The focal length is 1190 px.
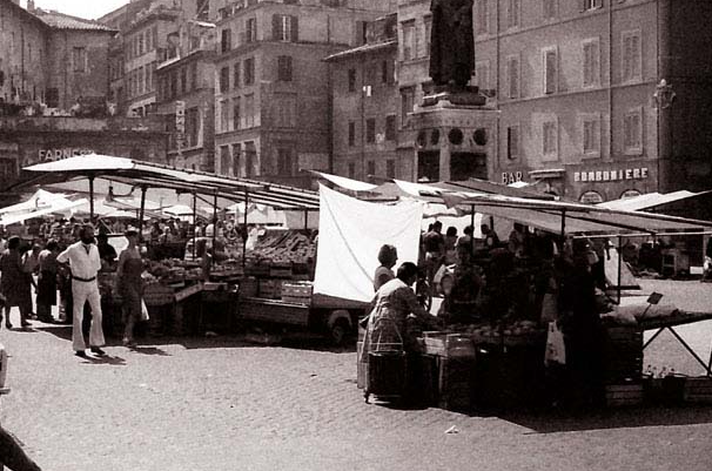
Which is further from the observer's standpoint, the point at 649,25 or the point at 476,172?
the point at 649,25

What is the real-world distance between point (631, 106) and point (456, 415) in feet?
109

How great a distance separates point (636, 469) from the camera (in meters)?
9.35

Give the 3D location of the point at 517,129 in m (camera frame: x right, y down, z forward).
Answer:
(6.65, -4.37, 49.41)

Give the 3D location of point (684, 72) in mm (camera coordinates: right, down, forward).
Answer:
(11440, -5713, 42036)

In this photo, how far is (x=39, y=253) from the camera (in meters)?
24.7

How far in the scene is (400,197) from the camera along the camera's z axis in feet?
47.7

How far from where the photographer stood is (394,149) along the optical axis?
64.4 meters

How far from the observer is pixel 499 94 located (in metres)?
50.3

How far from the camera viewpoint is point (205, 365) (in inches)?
613

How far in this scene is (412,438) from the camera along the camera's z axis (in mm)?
10665

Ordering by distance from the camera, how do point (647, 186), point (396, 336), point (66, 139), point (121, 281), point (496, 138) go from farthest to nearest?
1. point (66, 139)
2. point (496, 138)
3. point (647, 186)
4. point (121, 281)
5. point (396, 336)

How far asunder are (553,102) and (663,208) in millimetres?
9765

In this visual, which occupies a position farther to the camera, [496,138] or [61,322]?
[496,138]

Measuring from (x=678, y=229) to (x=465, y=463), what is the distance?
514 centimetres

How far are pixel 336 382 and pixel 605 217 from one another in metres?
3.66

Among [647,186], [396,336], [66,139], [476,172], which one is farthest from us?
[66,139]

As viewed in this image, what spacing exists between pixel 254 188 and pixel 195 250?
833 cm

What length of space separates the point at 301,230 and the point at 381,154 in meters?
40.3

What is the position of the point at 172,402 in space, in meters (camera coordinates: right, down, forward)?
(-1.91, 1.73, 12.39)

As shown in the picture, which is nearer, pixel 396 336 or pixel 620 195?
pixel 396 336

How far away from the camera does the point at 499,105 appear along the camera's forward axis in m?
50.7

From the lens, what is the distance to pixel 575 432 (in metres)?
11.0
